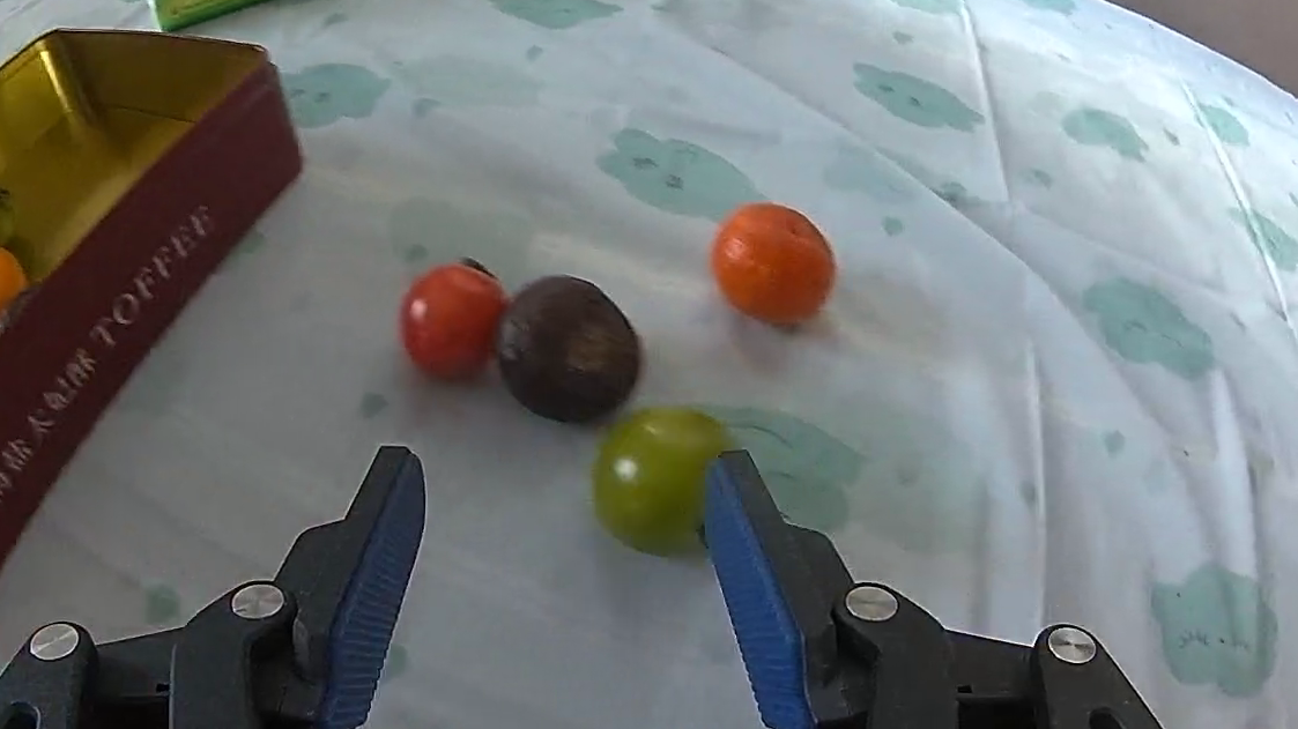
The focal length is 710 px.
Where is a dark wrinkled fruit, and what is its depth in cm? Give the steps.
Position in the image: (566, 350)
Edge pixels: (518, 400), (614, 303)
Size in pixels = √((614 − 518)² + (400 − 303)²) = 136 px
True size ≈ 3.6 cm
Distance from the camera = focal length × true size / size in pixels = 710 × 3.6 / 136 = 18.8 cm
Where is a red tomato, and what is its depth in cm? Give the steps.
Position in the image: (457, 303)
Edge pixels: (431, 376), (467, 262)
Size in pixels = √((467 − 431)² + (376 − 262)²) = 120 px
True size ≈ 3.3 cm
Distance from the camera = focal length × true size / size in pixels = 710 × 3.3 / 120 = 19.5 cm
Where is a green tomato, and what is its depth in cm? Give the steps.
Position in the image: (657, 454)
Edge pixels: (633, 546), (676, 408)
Size in pixels = √((676 − 633)² + (546 − 408)²) = 145 px
True size ≈ 3.3 cm
Distance from the camera = focal length × true size / size in pixels = 710 × 3.3 / 145 = 16.2 cm
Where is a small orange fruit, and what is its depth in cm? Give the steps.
Position in the image: (772, 261)
Edge pixels: (716, 239), (832, 288)
Size in pixels = √((832 − 716)² + (288 − 239)²) = 126 px
True size ≈ 3.8 cm
Distance from the camera = focal length × true size / size in pixels = 710 × 3.8 / 126 = 21.4 cm
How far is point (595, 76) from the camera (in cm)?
30.6
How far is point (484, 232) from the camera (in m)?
0.242
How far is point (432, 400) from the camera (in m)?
0.198
